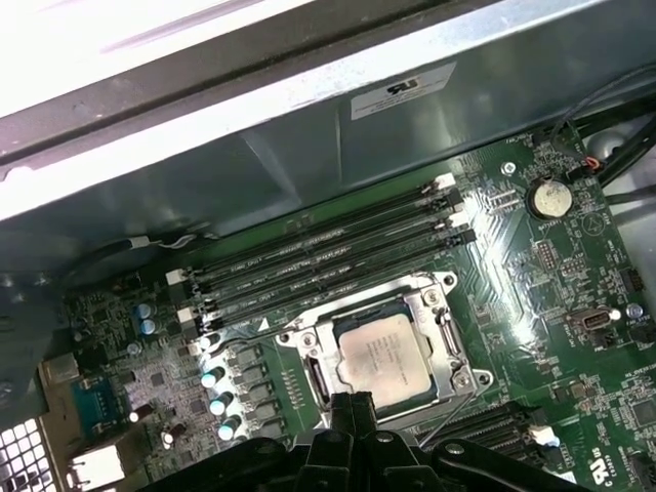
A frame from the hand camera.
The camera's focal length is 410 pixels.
I want to know how far point (160, 316) is from the camera. [mm] Tell me briefly.
Answer: Depth: 227 millimeters.
Need depth of point (564, 423) from the camera. [mm] Answer in a sentence.
Answer: The depth is 215 millimeters.
Let me know the depth of point (483, 261). [mm] Answer in a sentence.
Answer: The camera is 221 millimeters from point (483, 261).
Tell me if point (469, 294) is beyond 500 millimeters from the camera.
Answer: no
Can you estimate how far point (91, 409) is from point (461, 410)? [mm] Answer in a sentence.
Answer: The distance is about 199 millimeters.
How far is point (461, 410) from me, looking through this camera? [mm] Tell me briefly.
Answer: Approximately 216 millimeters.
